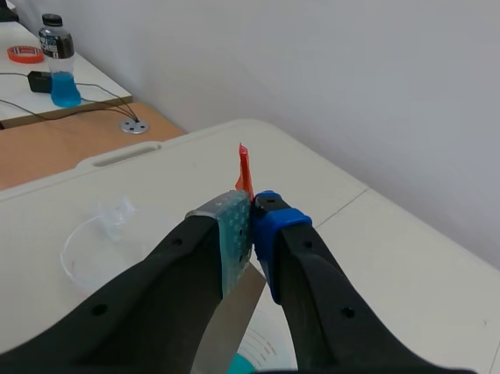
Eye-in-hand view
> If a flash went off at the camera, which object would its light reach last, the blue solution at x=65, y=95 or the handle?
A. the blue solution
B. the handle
A
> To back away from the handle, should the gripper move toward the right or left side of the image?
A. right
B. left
A
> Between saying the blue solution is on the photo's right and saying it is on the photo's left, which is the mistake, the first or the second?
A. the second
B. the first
B
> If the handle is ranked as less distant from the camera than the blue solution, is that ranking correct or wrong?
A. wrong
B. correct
B
